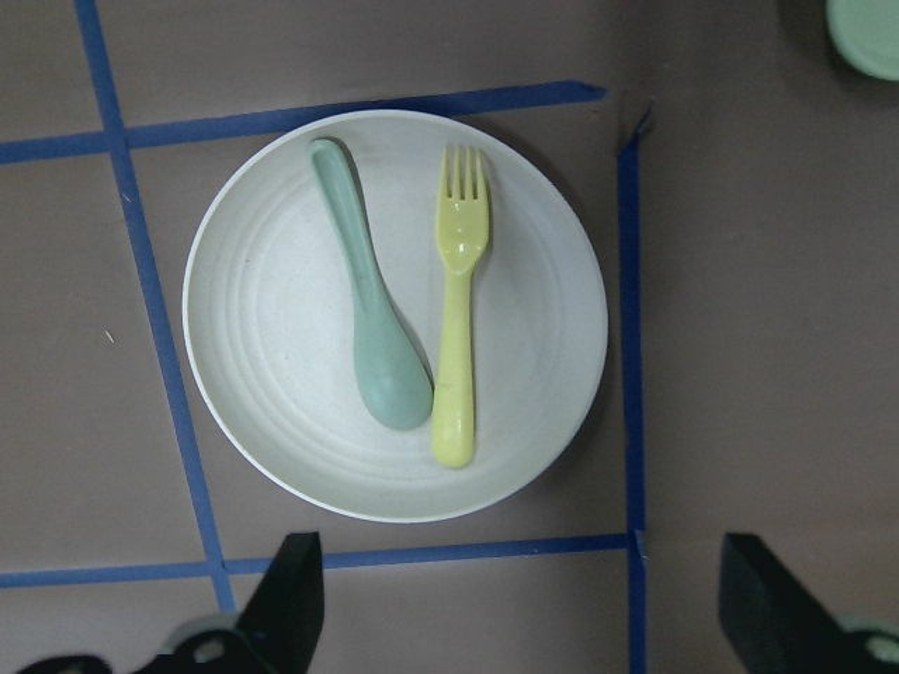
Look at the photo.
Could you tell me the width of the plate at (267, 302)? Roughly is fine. 20 centimeters
